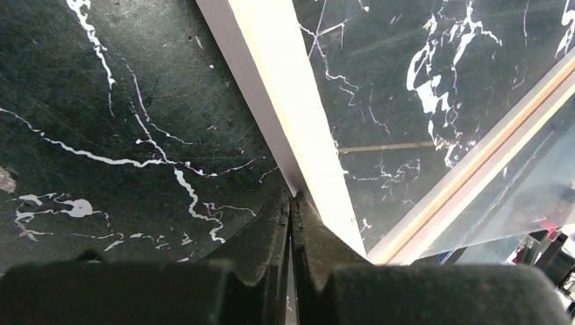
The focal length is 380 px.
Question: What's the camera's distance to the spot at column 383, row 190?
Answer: 21.8 cm

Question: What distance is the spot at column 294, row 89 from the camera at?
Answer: 12.2 cm

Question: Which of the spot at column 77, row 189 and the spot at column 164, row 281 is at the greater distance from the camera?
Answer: the spot at column 77, row 189

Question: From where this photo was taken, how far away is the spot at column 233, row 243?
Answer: 9.1 cm

